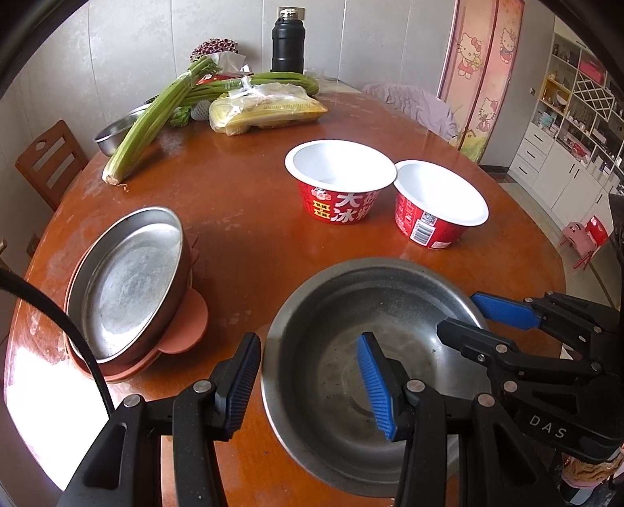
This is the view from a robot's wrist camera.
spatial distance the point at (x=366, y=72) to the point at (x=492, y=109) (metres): 1.33
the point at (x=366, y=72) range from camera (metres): 1.05
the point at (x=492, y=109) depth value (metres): 1.43
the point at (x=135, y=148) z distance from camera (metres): 0.31
